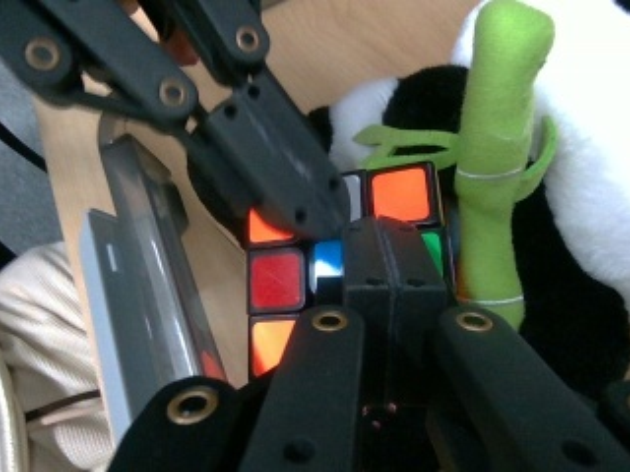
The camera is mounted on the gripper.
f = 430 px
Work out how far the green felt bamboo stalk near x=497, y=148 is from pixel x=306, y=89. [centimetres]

21.5 cm.

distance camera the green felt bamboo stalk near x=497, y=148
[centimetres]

10.5 cm.

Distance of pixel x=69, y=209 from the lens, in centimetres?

28.8 cm.

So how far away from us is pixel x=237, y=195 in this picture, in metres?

0.109 m.

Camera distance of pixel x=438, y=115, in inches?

5.0 in.

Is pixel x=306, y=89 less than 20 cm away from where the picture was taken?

No.

